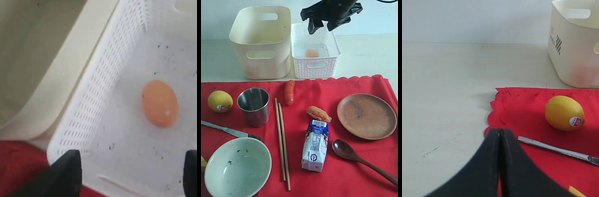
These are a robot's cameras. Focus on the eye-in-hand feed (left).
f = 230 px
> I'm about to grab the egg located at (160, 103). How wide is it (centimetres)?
4
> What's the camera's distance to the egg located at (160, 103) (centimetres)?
28
